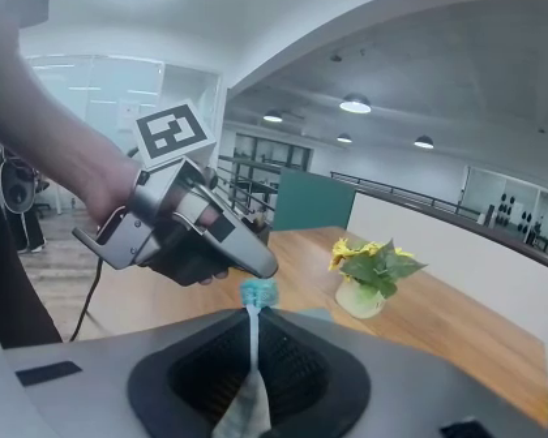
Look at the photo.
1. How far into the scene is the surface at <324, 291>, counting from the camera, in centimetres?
49.2 cm
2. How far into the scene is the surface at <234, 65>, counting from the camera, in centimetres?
260.5 cm
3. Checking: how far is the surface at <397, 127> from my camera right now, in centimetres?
437.9 cm
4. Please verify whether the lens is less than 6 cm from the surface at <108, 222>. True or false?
false
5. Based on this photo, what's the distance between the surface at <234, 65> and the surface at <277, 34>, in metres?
1.260 m
